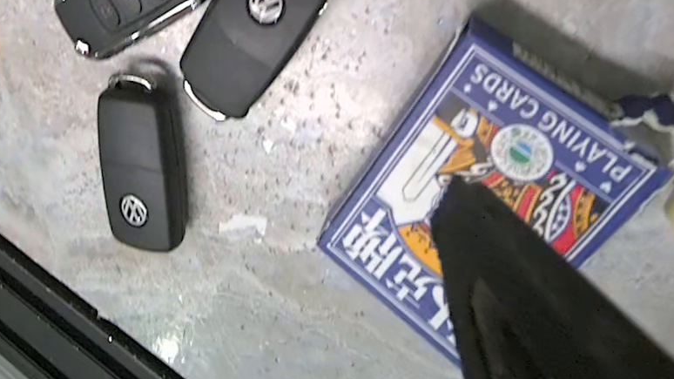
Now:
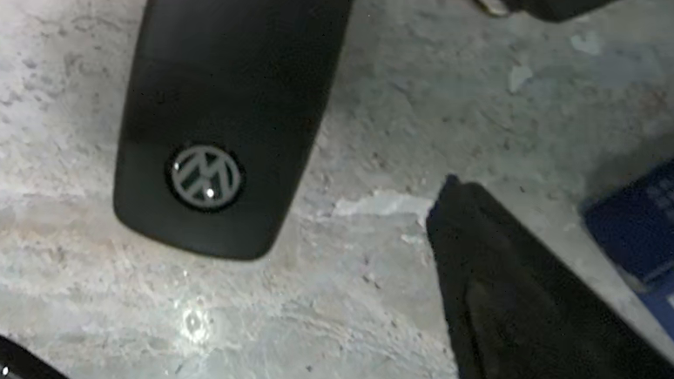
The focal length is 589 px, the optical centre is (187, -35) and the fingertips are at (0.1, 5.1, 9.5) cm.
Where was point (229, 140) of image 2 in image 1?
[136, 191]
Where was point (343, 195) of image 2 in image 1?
[220, 220]
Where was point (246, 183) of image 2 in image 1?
[148, 210]
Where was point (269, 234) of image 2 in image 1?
[174, 236]
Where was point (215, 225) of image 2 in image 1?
[146, 233]
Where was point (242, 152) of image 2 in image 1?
[142, 196]
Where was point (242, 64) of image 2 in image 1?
[132, 158]
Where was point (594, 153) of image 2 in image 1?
[318, 179]
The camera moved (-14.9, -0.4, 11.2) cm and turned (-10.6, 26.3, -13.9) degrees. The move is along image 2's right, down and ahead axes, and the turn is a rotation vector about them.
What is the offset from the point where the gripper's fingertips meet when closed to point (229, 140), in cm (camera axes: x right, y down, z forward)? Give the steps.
In image 1: (136, 191)
Lens distortion: small
Corrected for the turn = (136, 191) rotated by (10.6, -26.3, 13.9) degrees = (-207, 45)
Shift in x = -207 - 229 = -436 px
Pixels from centre = -207 - 187 = -394 px
Depth = (focal length * move right - pixels from centre * move ahead) / shift = (589 * (-14.9) - (-394) * 11.2) / (-436) = (-8776.1 - (-4412.8)) / (-436) = -4363.3 / (-436) = 10.0 cm
Right of the camera: about 0.7 cm
Down from the camera: about 2.8 cm
From the fingertips = (right, down, depth) - fingertips = (0.7, 2.8, 10.0) - (0.1, 5.1, 9.5) = (0.6, -2.3, 0.5) cm
Between the fingers? no
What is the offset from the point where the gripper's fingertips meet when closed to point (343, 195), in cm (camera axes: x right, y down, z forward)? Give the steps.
In image 1: (220, 220)
Lens distortion: small
Corrected for the turn = (220, 220) rotated by (10.6, -26.3, 13.9) degrees = (-110, 84)
Shift in x = -110 - 343 = -453 px
Pixels from centre = -110 - 187 = -297 px
Depth = (focal length * move right - pixels from centre * move ahead) / shift = (589 * (-14.9) - (-297) * 11.2) / (-453) = (-8776.1 - (-3326.4)) / (-453) = -5449.7 / (-453) = 12.0 cm
Right of the camera: about 3.2 cm
Down from the camera: about 4.4 cm
From the fingertips = (right, down, depth) - fingertips = (3.2, 4.4, 12.0) - (0.1, 5.1, 9.5) = (3.1, -0.7, 2.5) cm
Between the fingers? no
